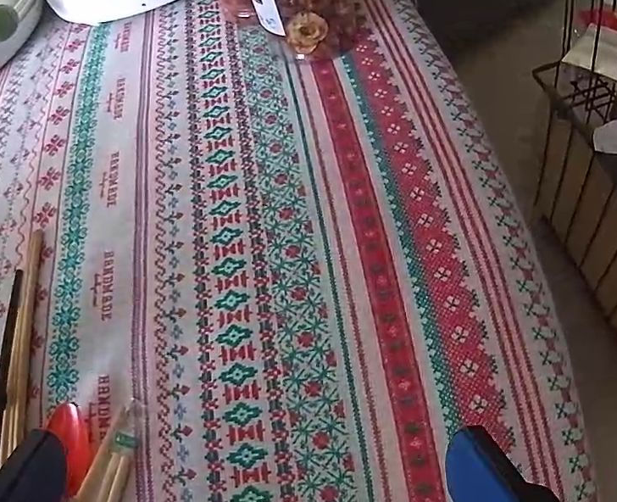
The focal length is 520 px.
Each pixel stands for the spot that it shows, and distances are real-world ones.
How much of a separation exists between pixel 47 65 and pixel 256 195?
24.3cm

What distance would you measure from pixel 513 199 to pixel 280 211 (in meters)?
0.114

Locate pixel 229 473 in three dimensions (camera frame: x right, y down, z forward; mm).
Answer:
(-31, 89, 193)

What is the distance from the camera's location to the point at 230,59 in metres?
0.317

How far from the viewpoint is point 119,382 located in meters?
0.223

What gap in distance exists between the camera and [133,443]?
20.5 centimetres

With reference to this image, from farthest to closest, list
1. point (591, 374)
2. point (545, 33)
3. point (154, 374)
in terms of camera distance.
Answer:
point (545, 33), point (591, 374), point (154, 374)

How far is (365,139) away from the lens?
0.863 ft

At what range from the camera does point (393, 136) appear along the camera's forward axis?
0.854 ft

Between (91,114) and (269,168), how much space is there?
0.143 m

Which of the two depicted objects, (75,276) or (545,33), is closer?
(75,276)

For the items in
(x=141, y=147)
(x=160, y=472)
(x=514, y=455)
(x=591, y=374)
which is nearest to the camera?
(x=514, y=455)

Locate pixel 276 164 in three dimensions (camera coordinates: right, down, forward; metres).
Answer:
(-0.016, -0.045, 0.268)

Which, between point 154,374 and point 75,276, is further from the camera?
point 75,276

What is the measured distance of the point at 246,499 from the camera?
0.614 feet

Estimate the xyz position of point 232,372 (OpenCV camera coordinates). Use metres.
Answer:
(-0.032, 0.051, 0.216)

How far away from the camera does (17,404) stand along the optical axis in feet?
0.725

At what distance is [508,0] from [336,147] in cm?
56.9

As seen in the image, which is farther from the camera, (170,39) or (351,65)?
(170,39)

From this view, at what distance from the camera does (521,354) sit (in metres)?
0.191

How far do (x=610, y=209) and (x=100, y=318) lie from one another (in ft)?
1.218

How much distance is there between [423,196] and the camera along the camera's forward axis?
0.238 metres

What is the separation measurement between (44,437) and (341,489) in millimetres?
121
